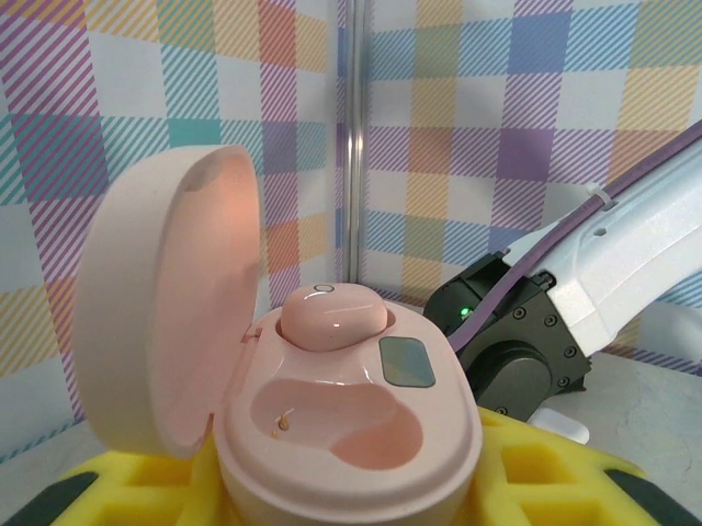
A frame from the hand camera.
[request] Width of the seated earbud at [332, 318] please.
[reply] About 2.1 centimeters across.
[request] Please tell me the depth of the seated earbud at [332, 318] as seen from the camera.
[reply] Looks like 8.1 centimeters.
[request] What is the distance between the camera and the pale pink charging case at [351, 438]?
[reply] It's about 6.4 centimeters away.
